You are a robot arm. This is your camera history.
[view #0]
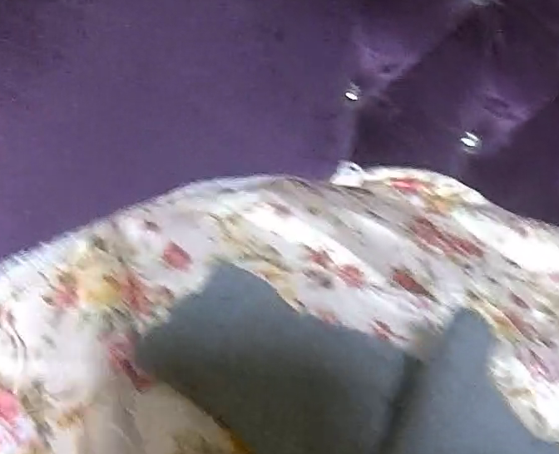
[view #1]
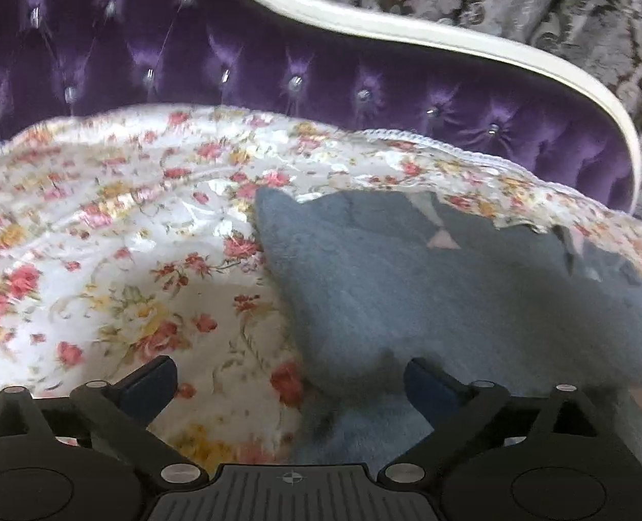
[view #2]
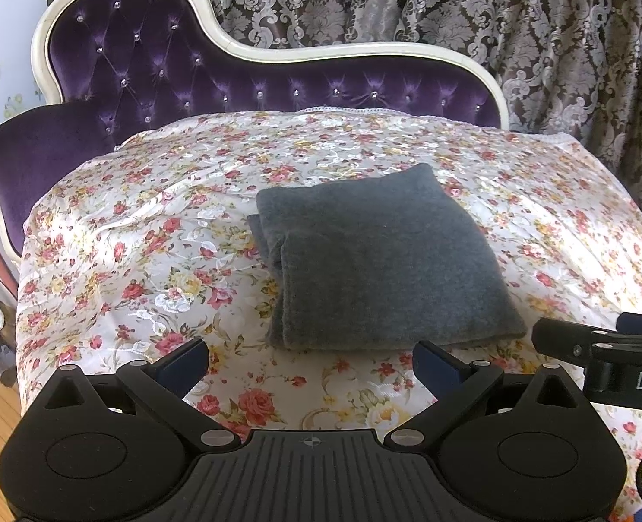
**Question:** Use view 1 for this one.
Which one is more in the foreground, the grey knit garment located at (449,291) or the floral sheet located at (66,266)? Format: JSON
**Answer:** {"result": "floral sheet"}

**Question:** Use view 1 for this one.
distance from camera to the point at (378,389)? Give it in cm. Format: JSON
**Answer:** {"result_cm": 15.9}

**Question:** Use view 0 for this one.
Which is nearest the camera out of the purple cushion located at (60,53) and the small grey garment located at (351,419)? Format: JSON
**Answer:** {"result": "small grey garment"}

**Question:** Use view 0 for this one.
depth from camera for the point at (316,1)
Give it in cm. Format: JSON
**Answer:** {"result_cm": 37.3}

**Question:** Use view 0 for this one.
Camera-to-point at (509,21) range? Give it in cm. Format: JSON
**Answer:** {"result_cm": 41.9}

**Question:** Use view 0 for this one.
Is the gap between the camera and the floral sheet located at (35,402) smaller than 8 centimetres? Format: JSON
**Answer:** {"result": false}

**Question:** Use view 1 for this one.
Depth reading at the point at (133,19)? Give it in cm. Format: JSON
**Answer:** {"result_cm": 35.1}

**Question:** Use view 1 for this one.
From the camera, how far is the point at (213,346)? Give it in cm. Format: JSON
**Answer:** {"result_cm": 16.6}

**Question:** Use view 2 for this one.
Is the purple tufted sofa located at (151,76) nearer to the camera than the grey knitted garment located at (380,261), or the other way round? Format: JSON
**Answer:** {"result": "grey knitted garment"}

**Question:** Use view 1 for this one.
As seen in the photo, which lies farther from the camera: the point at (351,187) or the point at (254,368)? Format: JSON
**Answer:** {"result": "point at (351,187)"}

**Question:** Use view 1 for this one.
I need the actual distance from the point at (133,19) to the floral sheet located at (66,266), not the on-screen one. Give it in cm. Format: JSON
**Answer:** {"result_cm": 35.2}

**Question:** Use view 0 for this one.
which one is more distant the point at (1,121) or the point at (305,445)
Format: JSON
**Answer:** {"result": "point at (1,121)"}

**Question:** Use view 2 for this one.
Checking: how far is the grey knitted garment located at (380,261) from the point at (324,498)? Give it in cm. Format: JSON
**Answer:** {"result_cm": 18.9}

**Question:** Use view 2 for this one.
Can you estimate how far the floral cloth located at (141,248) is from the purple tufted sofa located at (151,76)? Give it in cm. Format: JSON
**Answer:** {"result_cm": 57.8}

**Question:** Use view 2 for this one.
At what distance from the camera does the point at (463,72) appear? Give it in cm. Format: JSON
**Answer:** {"result_cm": 66.7}

